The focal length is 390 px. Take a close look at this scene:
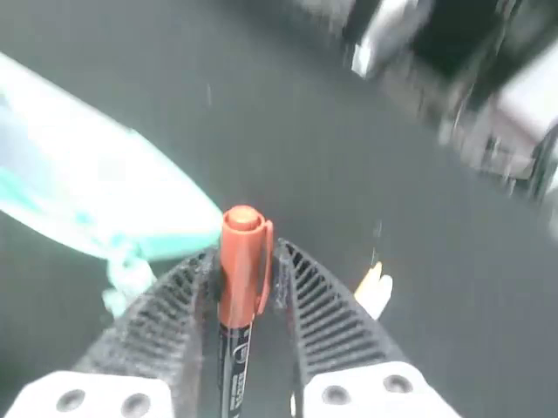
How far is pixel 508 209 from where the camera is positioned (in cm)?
44.4

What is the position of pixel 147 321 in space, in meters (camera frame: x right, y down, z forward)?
(-0.030, 0.028, 0.094)

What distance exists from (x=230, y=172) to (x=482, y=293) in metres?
0.270

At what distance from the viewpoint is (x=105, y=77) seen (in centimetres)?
38.5

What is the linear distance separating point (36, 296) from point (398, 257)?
0.306m

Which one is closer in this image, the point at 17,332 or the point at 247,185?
the point at 17,332

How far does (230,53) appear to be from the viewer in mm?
439

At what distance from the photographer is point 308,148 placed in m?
0.410

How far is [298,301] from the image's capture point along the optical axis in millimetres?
104

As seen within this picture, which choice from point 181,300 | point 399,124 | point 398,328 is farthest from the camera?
point 399,124

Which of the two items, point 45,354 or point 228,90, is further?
point 228,90

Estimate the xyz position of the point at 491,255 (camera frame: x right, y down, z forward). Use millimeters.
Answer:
(223, 54, 409)

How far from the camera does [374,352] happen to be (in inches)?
3.40

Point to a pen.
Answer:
[241, 293]

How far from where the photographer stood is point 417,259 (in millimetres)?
385

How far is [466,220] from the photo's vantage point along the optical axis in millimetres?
421

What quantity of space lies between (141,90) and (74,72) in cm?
6.3

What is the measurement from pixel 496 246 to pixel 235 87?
0.320m
